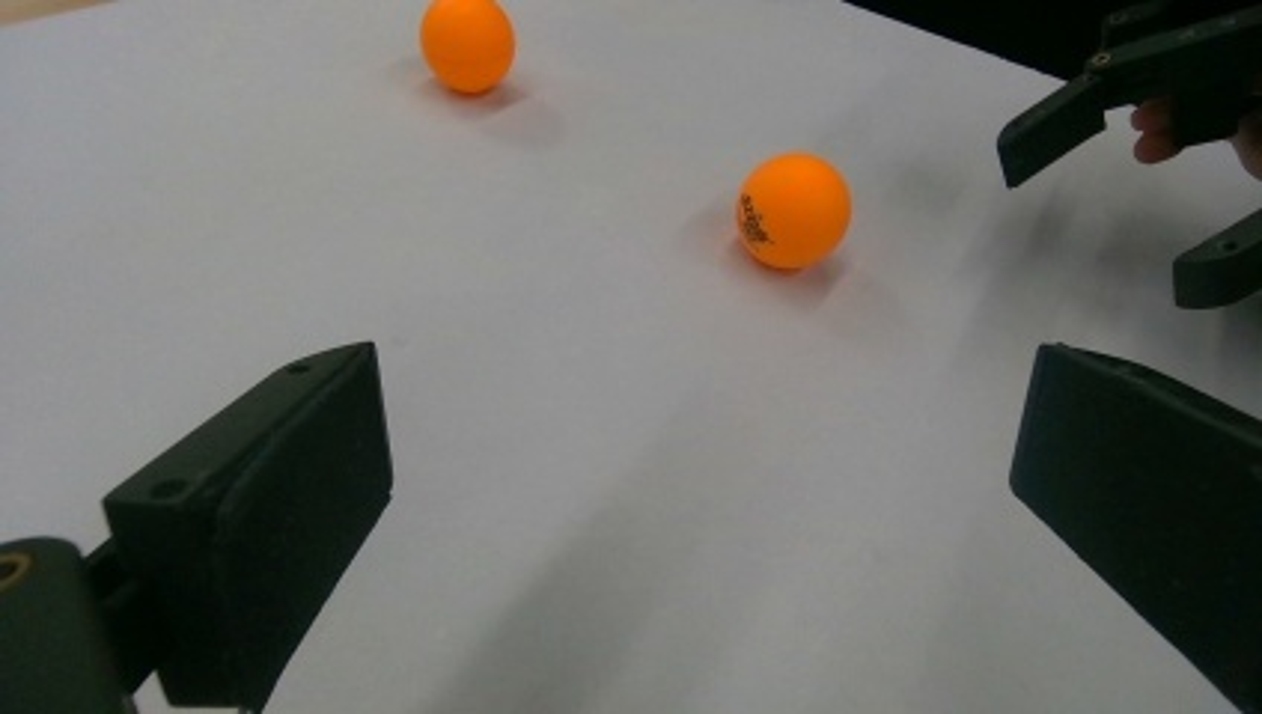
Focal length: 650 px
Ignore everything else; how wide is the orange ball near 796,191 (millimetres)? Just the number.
38
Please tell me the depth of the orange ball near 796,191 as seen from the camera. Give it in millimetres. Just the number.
214
